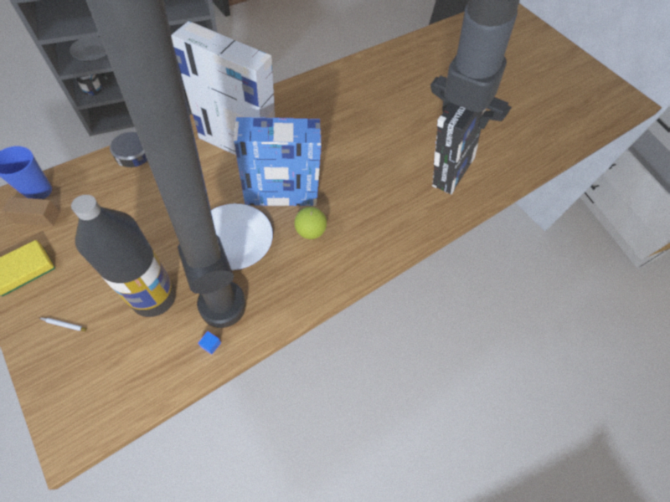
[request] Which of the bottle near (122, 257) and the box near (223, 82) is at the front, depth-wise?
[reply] The bottle, I think.
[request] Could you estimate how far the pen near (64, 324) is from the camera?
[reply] Approximately 30.4 inches.
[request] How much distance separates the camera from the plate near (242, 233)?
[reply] Close to 35.5 inches.
